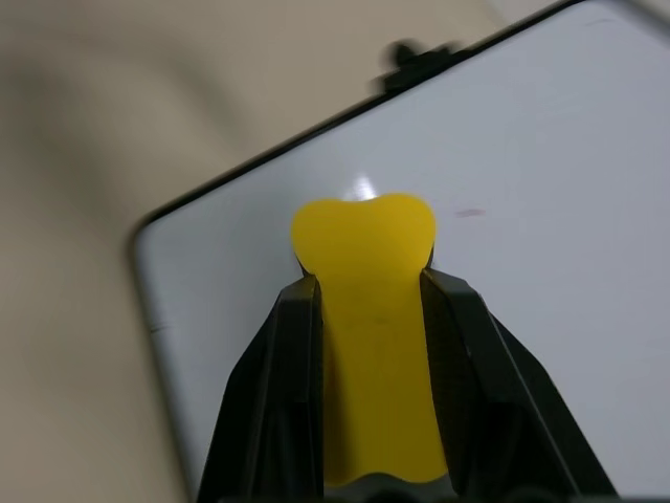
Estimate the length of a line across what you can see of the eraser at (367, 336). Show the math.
Actual size ≈ 6.1 cm
Endpoints: (361, 202), (375, 473)
Size in pixels = √((375 - 361)² + (473 - 202)²) = 271 px
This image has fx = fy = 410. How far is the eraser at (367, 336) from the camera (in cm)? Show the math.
Depth = focal length × actual size / size in pixels = 410 × 6.1 / 271 = 9.2 cm
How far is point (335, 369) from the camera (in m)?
0.094
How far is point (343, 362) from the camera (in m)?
0.094
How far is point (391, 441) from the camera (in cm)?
8.4
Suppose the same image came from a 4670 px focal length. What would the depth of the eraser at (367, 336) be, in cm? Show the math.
Depth = focal length × actual size / size in pixels = 4670 × 6.1 / 271 = 105.1 cm
